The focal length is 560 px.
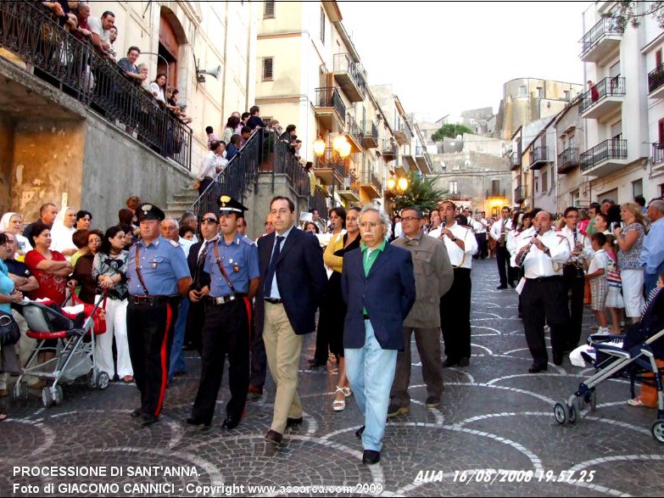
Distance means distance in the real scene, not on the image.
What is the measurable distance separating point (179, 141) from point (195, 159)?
2209 mm

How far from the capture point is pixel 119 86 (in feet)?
35.7

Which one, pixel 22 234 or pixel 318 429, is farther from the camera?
pixel 22 234

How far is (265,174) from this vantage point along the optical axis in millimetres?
15516

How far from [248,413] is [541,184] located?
135 feet

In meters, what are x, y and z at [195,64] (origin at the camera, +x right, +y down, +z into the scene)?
(-4.08, -5.52, 16.58)

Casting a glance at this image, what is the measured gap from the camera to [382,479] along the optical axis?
3.80 m

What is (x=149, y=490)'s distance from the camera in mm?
3661

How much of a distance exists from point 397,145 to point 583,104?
22413mm

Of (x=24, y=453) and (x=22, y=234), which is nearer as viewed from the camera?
(x=24, y=453)

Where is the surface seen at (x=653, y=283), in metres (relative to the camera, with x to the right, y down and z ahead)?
(4.30, 0.47, 7.45)

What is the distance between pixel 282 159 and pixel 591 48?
20.1m

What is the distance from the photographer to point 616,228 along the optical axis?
9.75 metres

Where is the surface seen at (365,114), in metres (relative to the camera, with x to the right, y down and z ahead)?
(2.47, -9.75, 40.42)

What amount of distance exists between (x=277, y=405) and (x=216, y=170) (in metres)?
9.01

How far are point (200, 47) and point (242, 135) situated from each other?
4133mm

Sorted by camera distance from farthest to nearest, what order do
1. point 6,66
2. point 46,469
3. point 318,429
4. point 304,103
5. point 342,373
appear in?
point 304,103, point 6,66, point 342,373, point 318,429, point 46,469

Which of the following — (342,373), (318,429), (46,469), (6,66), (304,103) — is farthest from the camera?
(304,103)

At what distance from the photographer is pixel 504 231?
591 inches

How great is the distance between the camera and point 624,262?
8.45 meters

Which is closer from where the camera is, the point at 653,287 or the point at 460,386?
the point at 460,386

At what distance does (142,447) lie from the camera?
4424 mm

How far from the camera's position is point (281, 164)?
15924mm
